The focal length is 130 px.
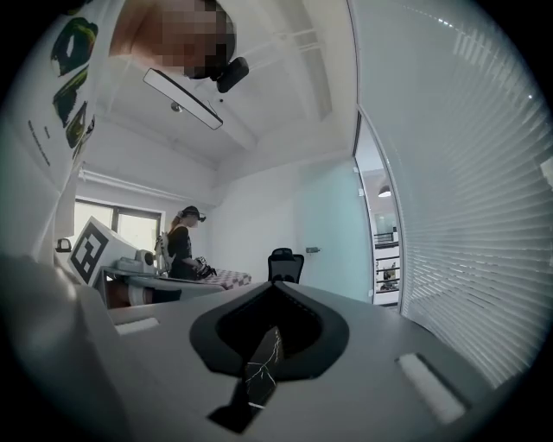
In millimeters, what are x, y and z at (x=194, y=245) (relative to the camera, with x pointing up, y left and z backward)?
(-606, 1795, -2562)

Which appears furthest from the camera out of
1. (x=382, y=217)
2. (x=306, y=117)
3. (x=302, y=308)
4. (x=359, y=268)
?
(x=382, y=217)

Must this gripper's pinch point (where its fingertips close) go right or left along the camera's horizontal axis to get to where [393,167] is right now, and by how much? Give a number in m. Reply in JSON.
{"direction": "right", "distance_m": 0.820}

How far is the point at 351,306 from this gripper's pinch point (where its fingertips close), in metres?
0.068

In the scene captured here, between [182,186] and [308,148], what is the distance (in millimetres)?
2546

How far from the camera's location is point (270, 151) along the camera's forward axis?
2.455m

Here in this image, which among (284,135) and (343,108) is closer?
(343,108)

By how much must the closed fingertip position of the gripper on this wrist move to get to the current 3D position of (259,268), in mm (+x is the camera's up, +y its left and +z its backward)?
(-802, 279, -2023)

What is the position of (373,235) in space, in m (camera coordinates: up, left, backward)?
(-0.237, -1.345, -1.547)

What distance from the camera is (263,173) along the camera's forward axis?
2410mm

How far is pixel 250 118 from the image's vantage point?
2.141 metres

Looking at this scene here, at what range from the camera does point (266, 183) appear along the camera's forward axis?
2.341 metres

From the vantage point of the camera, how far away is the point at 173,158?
6.919ft

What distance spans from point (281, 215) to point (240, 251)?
3.414ft

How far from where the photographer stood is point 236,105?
71.56 inches

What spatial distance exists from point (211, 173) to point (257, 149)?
1318mm

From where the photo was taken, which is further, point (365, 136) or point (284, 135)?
point (284, 135)

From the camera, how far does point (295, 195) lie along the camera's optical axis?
205.2 centimetres

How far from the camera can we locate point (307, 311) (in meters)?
0.069

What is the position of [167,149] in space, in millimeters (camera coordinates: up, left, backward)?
(1383, 2204, -1985)

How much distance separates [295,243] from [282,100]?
8.160 feet

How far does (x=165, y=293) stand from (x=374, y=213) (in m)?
4.071

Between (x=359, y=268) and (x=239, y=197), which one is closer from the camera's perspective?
(x=359, y=268)

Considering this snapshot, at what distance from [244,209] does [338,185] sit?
171.6 centimetres

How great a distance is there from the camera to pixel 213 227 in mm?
2771

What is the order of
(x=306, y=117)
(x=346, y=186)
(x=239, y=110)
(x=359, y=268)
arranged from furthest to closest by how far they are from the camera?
(x=306, y=117) > (x=239, y=110) > (x=346, y=186) > (x=359, y=268)

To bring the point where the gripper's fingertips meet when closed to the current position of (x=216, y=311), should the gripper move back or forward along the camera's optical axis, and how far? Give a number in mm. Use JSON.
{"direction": "back", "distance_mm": 47}
